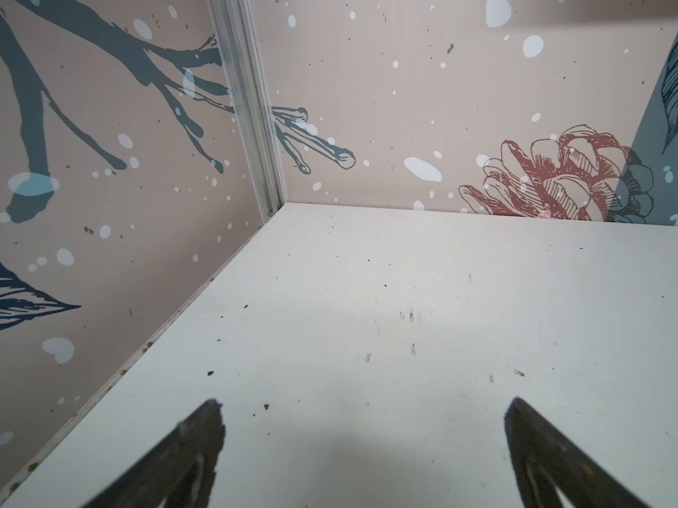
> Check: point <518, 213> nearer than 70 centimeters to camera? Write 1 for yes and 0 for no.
1
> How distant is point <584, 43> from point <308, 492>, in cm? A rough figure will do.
52
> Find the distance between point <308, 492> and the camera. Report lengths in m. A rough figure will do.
0.18
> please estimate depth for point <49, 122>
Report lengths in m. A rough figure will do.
0.25
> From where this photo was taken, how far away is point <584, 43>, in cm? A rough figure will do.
32
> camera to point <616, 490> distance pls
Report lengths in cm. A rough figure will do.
6
